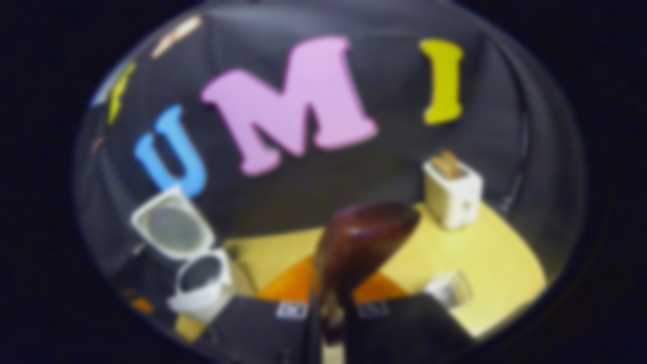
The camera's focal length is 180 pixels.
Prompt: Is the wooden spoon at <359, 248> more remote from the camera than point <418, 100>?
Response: no

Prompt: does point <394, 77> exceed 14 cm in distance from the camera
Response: yes

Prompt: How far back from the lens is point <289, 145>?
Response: 39.8 cm

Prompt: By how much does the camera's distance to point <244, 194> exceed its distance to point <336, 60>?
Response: 20.1 cm

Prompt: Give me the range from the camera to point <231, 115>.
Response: 33.4 cm

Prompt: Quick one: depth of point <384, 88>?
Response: 33.5 cm

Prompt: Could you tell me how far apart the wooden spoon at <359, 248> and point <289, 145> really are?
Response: 37.9 cm

